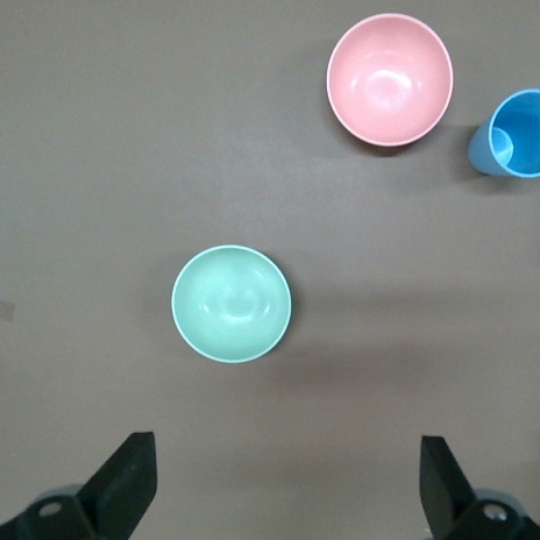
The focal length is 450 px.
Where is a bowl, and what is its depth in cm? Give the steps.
Pixel: (229, 293)
Opposite edges: (189, 261), (274, 346)
Size in pixels = √((274 - 189)² + (346 - 261)²) = 120 px
Real size ≈ 13.7 cm
Depth = focal length · real size / size in pixels = 450 · 13.7 / 120 = 51.4 cm
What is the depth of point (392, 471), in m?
0.588
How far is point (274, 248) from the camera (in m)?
0.551
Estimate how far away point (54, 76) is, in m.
0.522
